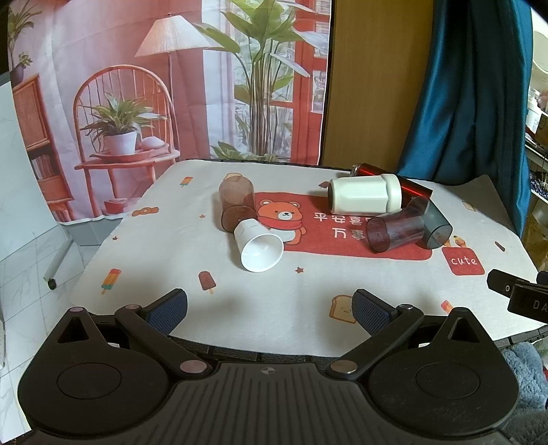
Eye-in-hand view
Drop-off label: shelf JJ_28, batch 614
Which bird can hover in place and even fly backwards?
A hummingbird

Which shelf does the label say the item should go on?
It should go on shelf JJ_28.

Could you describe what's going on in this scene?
Several rounded, cylinder-like objects in brown, white, pale green and dark tones sit on a table, mostly towards the back. Behind it are a picture of a cosy room with plants and a lamp, a plain brown panel and a curtain. Two black gripper fingers reach in from the bottom of the view.

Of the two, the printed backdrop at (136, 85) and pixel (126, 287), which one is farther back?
the printed backdrop at (136, 85)

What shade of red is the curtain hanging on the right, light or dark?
Blue

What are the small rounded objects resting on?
A table with a white, printed cover

